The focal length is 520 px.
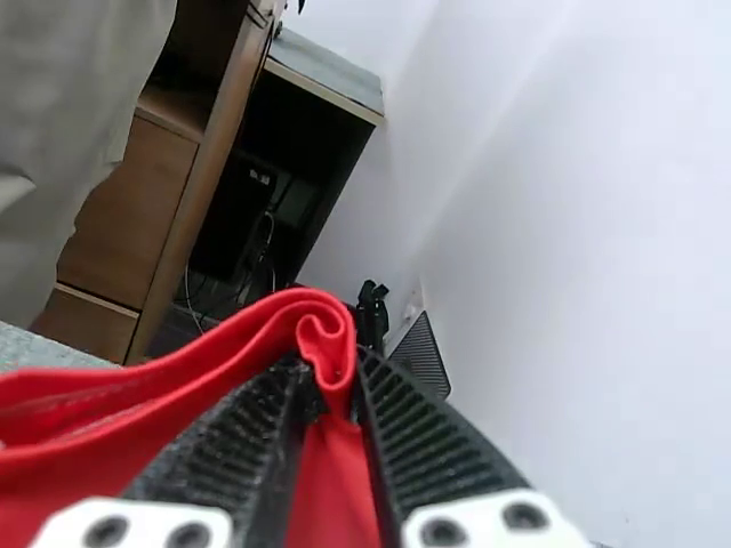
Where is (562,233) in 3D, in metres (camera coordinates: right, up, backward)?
(0.240, 0.039, -0.613)

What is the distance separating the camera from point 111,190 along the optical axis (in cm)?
80.4

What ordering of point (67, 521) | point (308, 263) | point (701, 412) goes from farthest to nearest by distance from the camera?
point (308, 263) → point (701, 412) → point (67, 521)

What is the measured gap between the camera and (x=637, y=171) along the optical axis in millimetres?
535

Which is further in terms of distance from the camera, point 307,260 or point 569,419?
point 307,260

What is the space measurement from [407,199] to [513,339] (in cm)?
47.1

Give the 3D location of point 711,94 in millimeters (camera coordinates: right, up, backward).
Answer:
(326, 160, -481)

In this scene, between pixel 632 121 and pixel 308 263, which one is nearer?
pixel 632 121

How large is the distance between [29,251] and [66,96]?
186mm

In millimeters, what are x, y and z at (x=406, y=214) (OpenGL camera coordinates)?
(95, 106, -1038)

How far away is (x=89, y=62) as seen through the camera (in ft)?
1.746

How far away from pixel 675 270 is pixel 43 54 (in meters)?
0.616

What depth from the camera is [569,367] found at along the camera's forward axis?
542 mm

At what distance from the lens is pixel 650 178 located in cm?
51.8

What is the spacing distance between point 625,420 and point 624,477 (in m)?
0.048

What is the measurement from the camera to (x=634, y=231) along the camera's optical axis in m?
0.516

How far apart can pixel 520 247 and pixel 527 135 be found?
0.172 metres

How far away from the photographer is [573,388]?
0.527 metres

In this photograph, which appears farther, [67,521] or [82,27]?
[82,27]

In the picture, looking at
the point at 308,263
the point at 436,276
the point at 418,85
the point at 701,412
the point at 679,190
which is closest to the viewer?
the point at 701,412

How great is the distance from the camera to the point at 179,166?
80.6 cm

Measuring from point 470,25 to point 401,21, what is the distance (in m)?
0.228

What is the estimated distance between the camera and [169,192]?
818 millimetres
